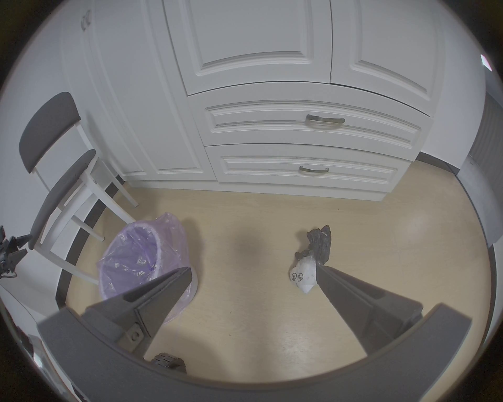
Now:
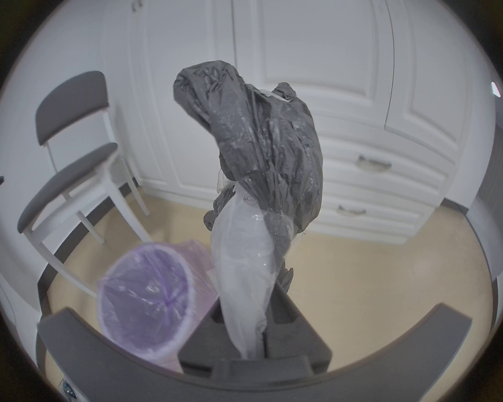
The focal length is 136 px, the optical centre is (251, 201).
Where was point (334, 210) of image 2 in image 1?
[295, 171]
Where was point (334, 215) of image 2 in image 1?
[296, 176]
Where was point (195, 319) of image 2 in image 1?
[161, 271]
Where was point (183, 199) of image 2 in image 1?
[164, 184]
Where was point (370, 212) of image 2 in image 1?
[334, 170]
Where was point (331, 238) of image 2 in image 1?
[301, 200]
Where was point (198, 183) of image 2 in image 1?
[172, 167]
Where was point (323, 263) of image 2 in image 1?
[293, 224]
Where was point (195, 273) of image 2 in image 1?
[163, 238]
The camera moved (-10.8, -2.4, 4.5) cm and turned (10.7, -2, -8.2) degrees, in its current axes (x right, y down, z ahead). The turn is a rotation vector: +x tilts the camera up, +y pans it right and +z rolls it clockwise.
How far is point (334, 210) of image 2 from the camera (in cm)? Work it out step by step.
Same point in image 1: (295, 171)
Lens distortion: too large to triangulate
Depth by eye ≈ 44.2 cm
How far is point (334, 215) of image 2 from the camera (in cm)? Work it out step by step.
Same point in image 1: (296, 176)
Lens distortion: too large to triangulate
Depth by eye ≈ 45.8 cm
